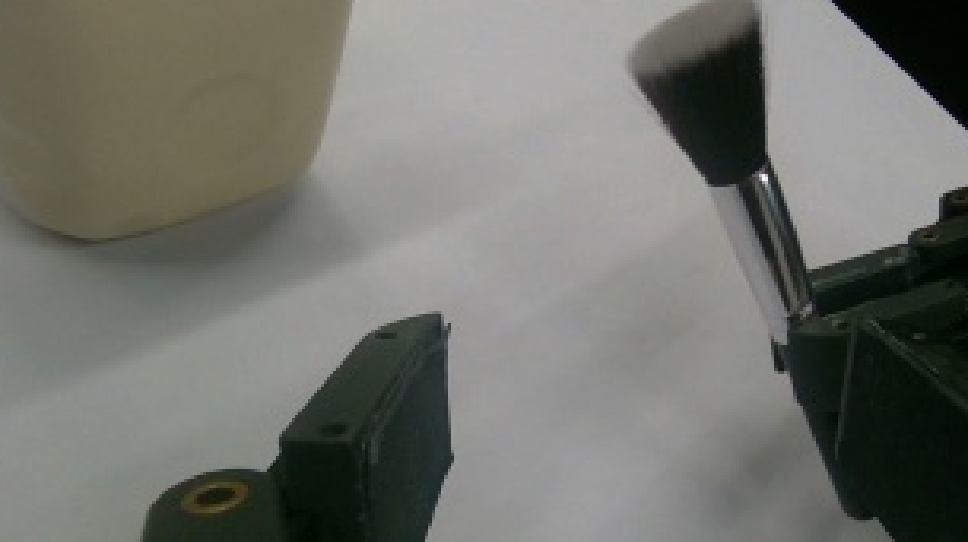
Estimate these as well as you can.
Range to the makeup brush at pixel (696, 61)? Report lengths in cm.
Approx. 12.7 cm
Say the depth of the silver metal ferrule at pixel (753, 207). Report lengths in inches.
Approx. 5.7 in
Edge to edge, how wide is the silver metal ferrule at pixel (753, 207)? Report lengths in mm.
Approx. 12 mm
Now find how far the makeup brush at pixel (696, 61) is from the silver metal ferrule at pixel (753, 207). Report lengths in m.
Approx. 0.032 m
